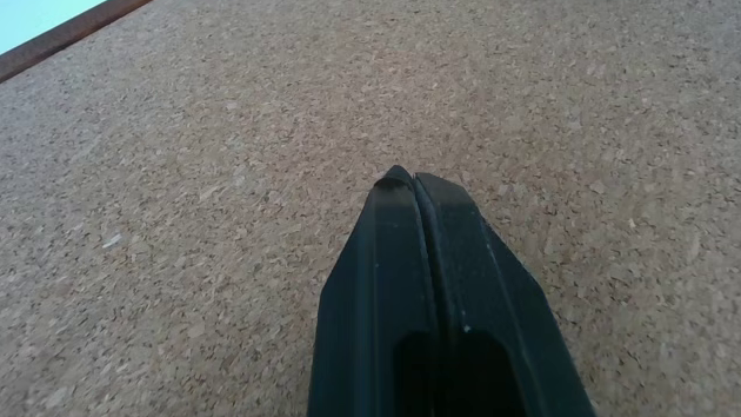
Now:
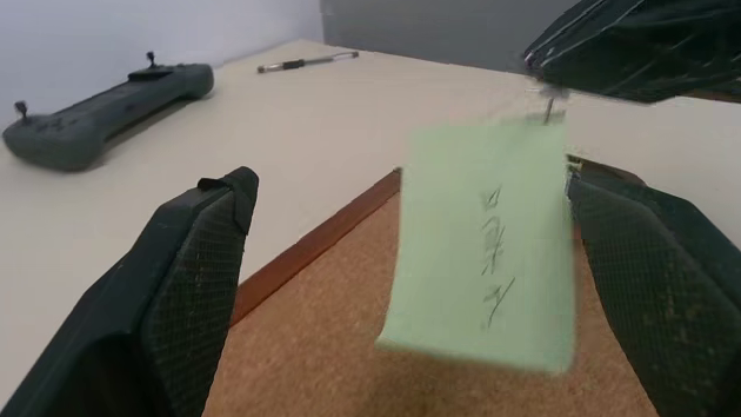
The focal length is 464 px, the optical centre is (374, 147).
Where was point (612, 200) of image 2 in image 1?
on the gripper
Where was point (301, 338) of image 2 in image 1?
[201, 10]
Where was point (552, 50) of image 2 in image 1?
moved
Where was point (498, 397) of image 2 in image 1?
[396, 23]
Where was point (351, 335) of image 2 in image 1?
[253, 1]
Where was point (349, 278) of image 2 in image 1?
out of view
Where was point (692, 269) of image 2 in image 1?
on the gripper
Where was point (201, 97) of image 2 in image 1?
out of view
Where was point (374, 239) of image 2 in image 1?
out of view
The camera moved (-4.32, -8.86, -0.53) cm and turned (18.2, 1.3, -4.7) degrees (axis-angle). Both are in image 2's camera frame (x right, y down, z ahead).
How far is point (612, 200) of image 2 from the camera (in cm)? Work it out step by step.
Same point in image 1: it moves with the camera, so can't triangulate
Estimated depth: about 8.1 cm
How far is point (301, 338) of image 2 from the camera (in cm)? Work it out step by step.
Same point in image 1: (201, 10)
Lens distortion: small
Without the rotation = (201, 10) rotated by (-18.2, -1.3, 4.7) degrees = (202, 147)
Shift in y = 147 - 338 = -191 px
Pixels from centre = 147 - 147 = 0 px
Depth = (focal length * move down - pixels from centre * move ahead) / shift = (464 * (-8.86) - 0 * (-0.53)) / (-191) = (-4111.04 - 0) / (-191) = -4111.04 / (-191) = 21.5 cm
